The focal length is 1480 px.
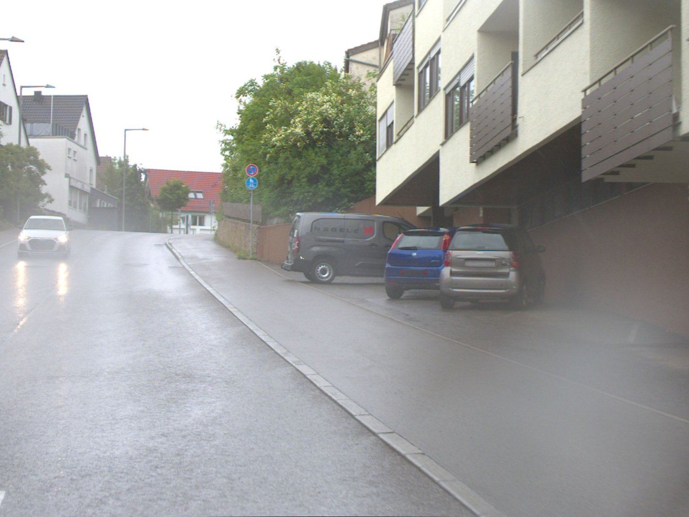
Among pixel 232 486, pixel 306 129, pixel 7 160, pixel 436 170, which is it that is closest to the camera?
pixel 232 486

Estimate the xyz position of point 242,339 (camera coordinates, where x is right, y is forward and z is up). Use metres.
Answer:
(-1.41, 20.35, -1.12)

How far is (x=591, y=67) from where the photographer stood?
830 inches

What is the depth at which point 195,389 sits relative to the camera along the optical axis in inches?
569

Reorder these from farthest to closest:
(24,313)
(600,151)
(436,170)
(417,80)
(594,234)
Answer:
(417,80) → (436,170) → (594,234) → (24,313) → (600,151)

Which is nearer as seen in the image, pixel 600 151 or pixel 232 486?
pixel 232 486

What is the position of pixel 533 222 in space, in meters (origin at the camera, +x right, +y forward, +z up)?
(4.27, 33.49, 0.82)

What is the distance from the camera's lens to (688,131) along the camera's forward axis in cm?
1651

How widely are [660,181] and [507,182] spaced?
8736mm

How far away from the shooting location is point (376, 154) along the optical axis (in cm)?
5084

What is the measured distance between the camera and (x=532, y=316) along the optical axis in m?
26.2

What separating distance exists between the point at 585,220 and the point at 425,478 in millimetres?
19684

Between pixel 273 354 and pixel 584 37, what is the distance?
9.51m

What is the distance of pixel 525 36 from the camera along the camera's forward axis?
29.3m

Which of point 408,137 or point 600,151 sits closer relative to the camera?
point 600,151

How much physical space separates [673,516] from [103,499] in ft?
10.6

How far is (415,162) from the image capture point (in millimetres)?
40642

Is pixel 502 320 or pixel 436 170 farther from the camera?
pixel 436 170

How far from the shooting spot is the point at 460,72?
3297cm

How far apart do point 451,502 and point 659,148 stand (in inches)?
374

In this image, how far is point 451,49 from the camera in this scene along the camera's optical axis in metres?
34.7

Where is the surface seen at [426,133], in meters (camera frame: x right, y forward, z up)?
(2.13, 38.54, 3.25)

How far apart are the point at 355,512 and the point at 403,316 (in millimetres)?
17721
